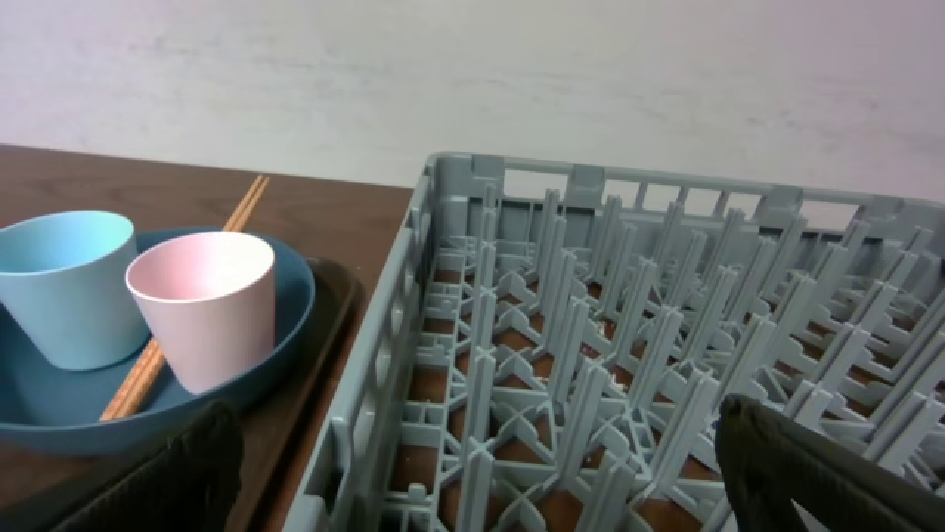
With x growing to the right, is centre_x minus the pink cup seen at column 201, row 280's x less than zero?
no
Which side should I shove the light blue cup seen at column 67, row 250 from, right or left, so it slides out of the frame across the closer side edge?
right
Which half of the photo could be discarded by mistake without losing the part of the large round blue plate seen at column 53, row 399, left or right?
right
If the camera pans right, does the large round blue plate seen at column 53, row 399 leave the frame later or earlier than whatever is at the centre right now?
earlier
